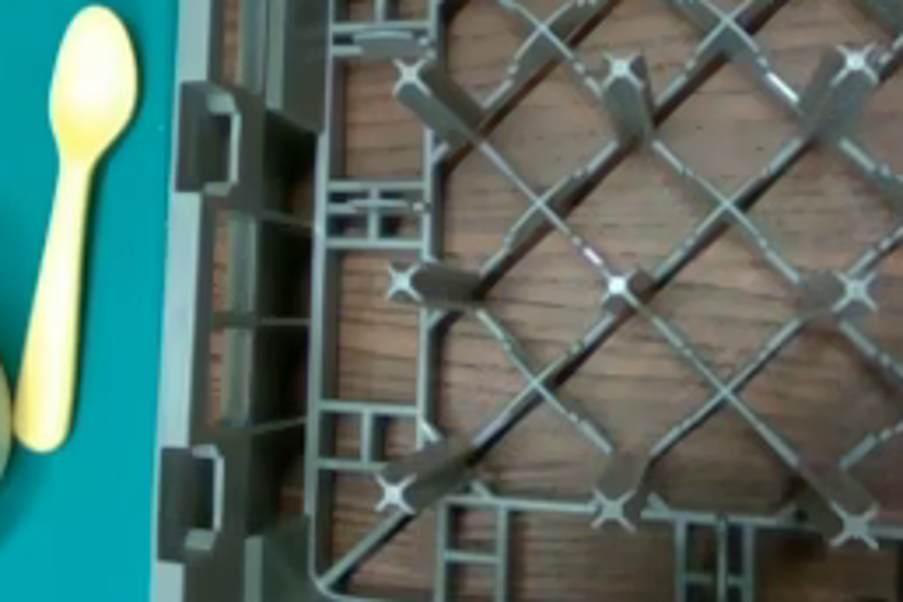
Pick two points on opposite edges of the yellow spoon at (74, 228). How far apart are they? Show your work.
True size ~ 15.9 cm
Opposite edges: (43, 451), (106, 11)
Size in pixels = sqrt((106 - 43)**2 + (451 - 11)**2) = 444 px
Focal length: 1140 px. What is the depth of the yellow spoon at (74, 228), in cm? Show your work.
Depth = focal length * true size / size in pixels = 1140 * 15.9 / 444 = 40.8 cm
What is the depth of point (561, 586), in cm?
34.7
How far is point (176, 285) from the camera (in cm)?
29.6
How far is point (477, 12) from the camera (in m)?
0.38
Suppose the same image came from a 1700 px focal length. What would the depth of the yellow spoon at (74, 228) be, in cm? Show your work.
Depth = focal length * true size / size in pixels = 1700 * 15.9 / 444 = 60.9 cm
